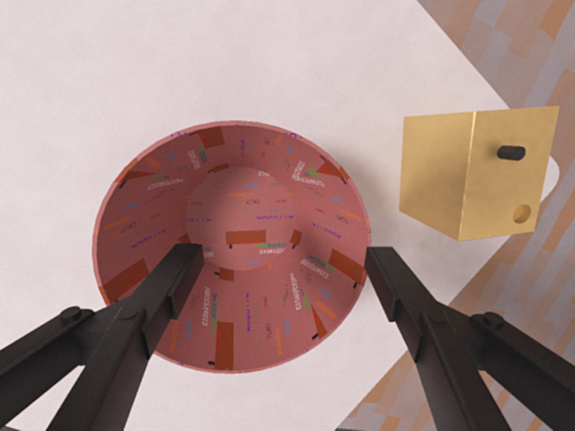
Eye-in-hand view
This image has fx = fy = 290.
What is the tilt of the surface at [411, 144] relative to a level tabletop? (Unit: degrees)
approx. 90°
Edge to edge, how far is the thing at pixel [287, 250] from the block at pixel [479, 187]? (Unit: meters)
approx. 0.057 metres
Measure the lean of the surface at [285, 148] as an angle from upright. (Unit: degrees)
approx. 19°
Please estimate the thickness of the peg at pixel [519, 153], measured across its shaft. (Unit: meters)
approx. 0.007 metres
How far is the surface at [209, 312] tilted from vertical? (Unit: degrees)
approx. 22°
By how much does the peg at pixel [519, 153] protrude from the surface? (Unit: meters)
approx. 0.010 metres
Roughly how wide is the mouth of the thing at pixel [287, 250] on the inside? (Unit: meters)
approx. 0.134 metres
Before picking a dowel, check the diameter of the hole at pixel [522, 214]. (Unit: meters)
approx. 0.012 metres
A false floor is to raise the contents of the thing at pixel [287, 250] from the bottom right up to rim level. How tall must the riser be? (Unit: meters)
approx. 0.071 metres
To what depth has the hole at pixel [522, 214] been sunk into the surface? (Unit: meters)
approx. 0.005 metres
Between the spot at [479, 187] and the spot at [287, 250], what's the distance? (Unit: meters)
approx. 0.131 metres
